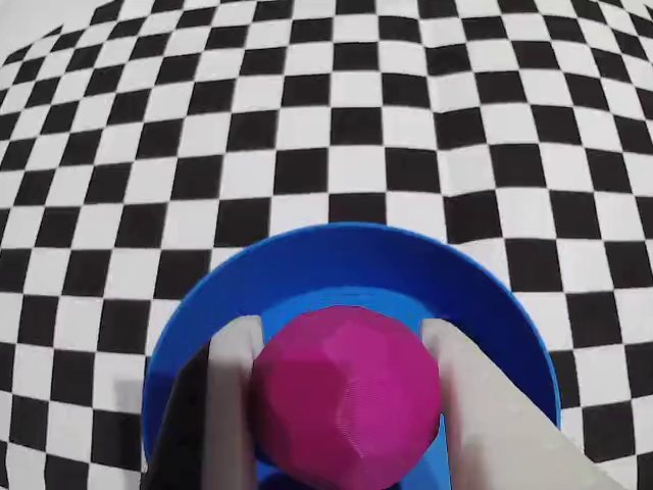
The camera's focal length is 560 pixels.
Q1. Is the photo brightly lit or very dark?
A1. The photo is brightly lit.

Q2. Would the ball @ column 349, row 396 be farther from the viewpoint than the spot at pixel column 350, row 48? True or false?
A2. false

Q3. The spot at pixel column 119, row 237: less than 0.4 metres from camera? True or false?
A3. true

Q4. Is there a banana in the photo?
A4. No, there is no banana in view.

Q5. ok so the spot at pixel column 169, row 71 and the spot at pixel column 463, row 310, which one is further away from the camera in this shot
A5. I'd go with the spot at pixel column 169, row 71.

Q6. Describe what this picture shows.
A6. A gripper holds a faceted, magenta ball-like object over a round blue container on a black-and-white checkered surface.

